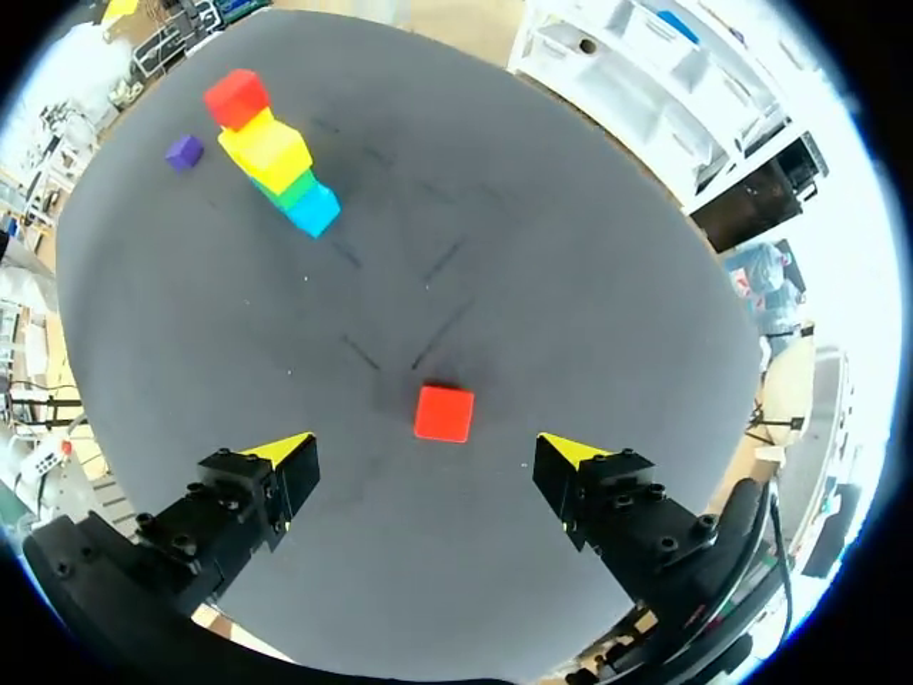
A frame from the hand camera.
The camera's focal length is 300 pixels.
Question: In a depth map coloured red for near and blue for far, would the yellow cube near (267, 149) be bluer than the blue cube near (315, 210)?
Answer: No

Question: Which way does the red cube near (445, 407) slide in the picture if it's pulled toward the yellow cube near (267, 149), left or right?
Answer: Left

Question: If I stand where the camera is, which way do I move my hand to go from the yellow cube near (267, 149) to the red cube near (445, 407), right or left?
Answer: Right

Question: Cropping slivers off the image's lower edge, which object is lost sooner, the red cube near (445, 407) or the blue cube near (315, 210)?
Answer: The red cube

